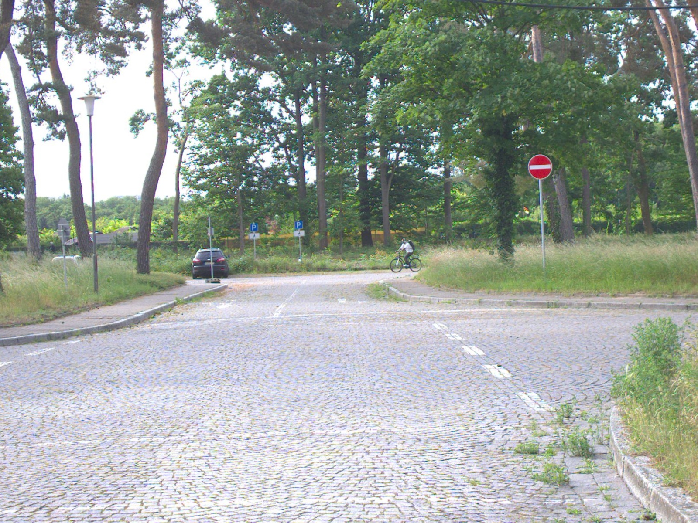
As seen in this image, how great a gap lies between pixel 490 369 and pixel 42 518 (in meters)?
9.01

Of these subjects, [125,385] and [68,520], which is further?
[125,385]

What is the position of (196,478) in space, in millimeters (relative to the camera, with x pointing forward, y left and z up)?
(9567, 972, -1380)

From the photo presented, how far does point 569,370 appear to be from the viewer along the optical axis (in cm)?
1630

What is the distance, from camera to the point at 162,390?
612 inches

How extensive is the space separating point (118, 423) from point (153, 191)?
148 feet

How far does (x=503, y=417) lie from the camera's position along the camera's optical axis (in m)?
12.3

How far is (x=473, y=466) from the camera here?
9.84 meters

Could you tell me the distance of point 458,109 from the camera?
39.2m

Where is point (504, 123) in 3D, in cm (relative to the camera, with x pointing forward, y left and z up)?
(4015, -419, 370)

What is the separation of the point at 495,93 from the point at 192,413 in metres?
26.7

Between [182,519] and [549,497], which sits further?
[549,497]

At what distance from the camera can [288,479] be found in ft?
31.3

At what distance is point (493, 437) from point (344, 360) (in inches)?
288

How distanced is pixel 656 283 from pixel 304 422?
70.8 feet

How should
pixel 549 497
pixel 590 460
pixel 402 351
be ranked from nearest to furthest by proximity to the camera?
pixel 549 497 < pixel 590 460 < pixel 402 351

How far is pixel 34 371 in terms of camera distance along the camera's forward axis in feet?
60.4

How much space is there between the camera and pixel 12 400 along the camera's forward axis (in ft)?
49.7

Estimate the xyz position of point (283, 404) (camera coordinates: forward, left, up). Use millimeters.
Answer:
(13830, 605, -1315)

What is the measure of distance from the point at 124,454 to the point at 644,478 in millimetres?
3979

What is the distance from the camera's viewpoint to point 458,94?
4244 cm

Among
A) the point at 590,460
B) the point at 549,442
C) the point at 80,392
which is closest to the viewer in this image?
the point at 590,460

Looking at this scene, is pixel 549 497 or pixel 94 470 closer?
pixel 549 497
